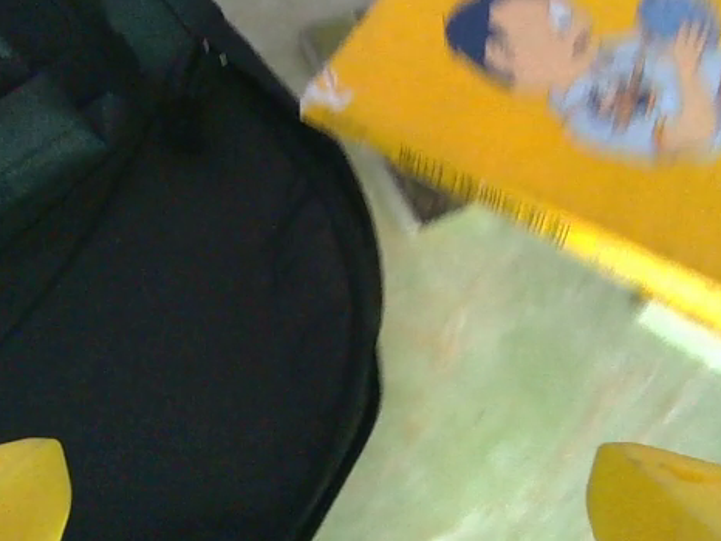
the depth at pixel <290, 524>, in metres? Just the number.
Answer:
0.237
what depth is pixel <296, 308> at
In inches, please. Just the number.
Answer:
10.6
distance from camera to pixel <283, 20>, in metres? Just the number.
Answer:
0.379
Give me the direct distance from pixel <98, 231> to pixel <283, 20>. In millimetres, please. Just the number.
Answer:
192
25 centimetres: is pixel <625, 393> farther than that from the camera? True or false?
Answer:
true
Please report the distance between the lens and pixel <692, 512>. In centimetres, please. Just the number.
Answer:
7.3
